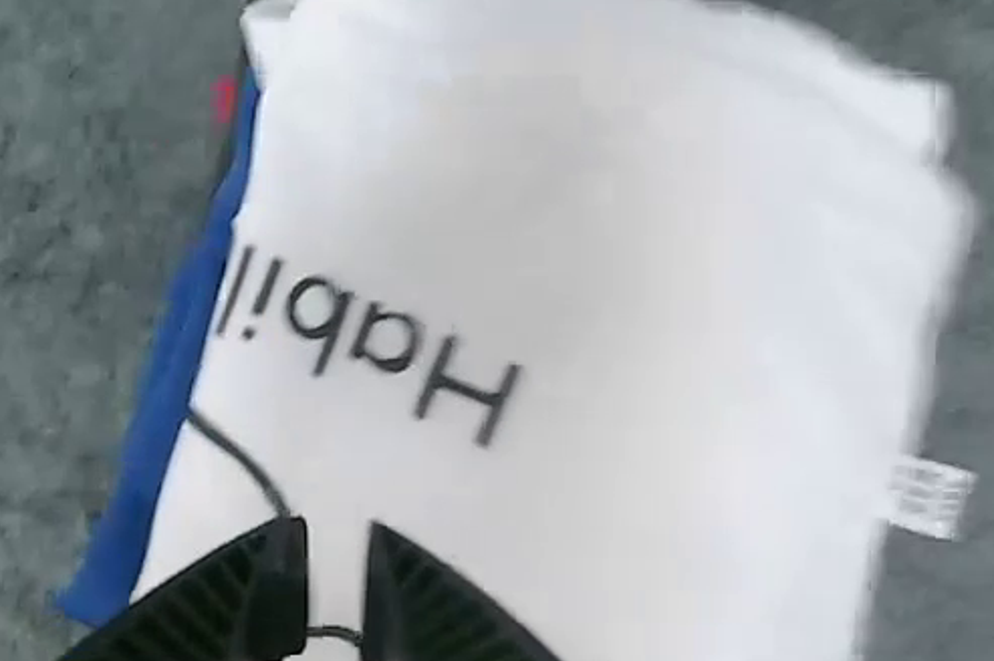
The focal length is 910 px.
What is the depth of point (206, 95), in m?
0.268
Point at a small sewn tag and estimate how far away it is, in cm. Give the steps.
Position in the image: (924, 494)
Edge pixels: (920, 535), (938, 464)
Span in the image = √((938 - 920)² + (535 - 464)²) = 73 px
Real span ≈ 2.2 cm
Distance from the camera = focal length × real span / span in the image = 910 × 2.2 / 73 = 27.4 cm
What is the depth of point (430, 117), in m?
0.197
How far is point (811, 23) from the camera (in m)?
0.284
